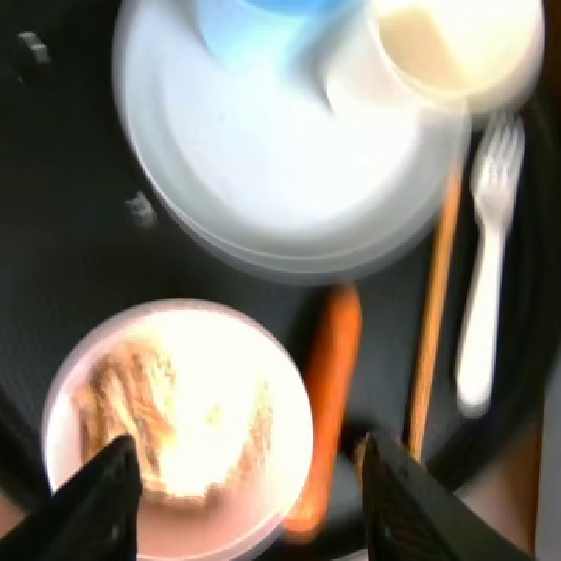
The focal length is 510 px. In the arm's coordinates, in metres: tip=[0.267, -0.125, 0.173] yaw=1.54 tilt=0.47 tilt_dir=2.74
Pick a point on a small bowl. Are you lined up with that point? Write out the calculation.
Small bowl: pixel (194, 326)
Going straight down, the gripper lands at: (196, 347)
Error right in the image ≈ -0.001 m
Error up in the image ≈ 0.010 m
Image right, in the arm's axes = (cos(yaw), sin(yaw)) = (cos(1.54), sin(1.54)) = (0.031, 1.000)
Image up, in the arm's axes = (-sin(yaw), cos(yaw)) = (-1.000, 0.031)
Move = error right × image right + error up × image up = -0.001 × (0.031, 1.000) + 0.010 × (-1.000, 0.031) = (-0.010, -0.001) m
New position = tip + move = (0.267, -0.125) + (-0.010, -0.001) = (0.257, -0.126) m
Length of the move = √((-0.010)² + (-0.001)²) = 0.010 m
Lined up (within 0.02 m)? 0.010 < 0.02, so yes
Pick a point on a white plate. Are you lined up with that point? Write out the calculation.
White plate: pixel (304, 186)
Going straight down, the gripper lands at: (196, 347)
Error right in the image ≈ 0.061 m
Error up in the image ≈ 0.084 m
Image right, in the arm's axes = (cos(yaw), sin(yaw)) = (cos(1.54), sin(1.54)) = (0.031, 1.000)
Image up, in the arm's axes = (-sin(yaw), cos(yaw)) = (-1.000, 0.031)
Move = error right × image right + error up × image up = 0.061 × (0.031, 1.000) + 0.084 × (-1.000, 0.031) = (-0.082, 0.064) m
New position = tip + move = (0.267, -0.125) + (-0.082, 0.064) = (0.185, -0.061) m
Length of the move = √((-0.082)² + 0.064²) = 0.104 m
Lined up (within 0.02 m)? 0.104 ≥ 0.02, so no
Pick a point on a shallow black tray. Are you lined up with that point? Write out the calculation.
Shallow black tray: pixel (13, 275)
Going straight down, the gripper lands at: (196, 347)
Error right in the image ≈ -0.091 m
Error up in the image ≈ 0.032 m
Image right, in the arm's axes = (cos(yaw), sin(yaw)) = (cos(1.54), sin(1.54)) = (0.031, 1.000)
Image up, in the arm's axes = (-sin(yaw), cos(yaw)) = (-1.000, 0.031)
Move = error right × image right + error up × image up = -0.091 × (0.031, 1.000) + 0.032 × (-1.000, 0.031) = (-0.035, -0.090) m
New position = tip + move = (0.267, -0.125) + (-0.035, -0.090) = (0.232, -0.215) m
Length of the move = √((-0.035)² + (-0.090)²) = 0.097 m
Lined up (within 0.02 m)? 0.097 ≥ 0.02, so no
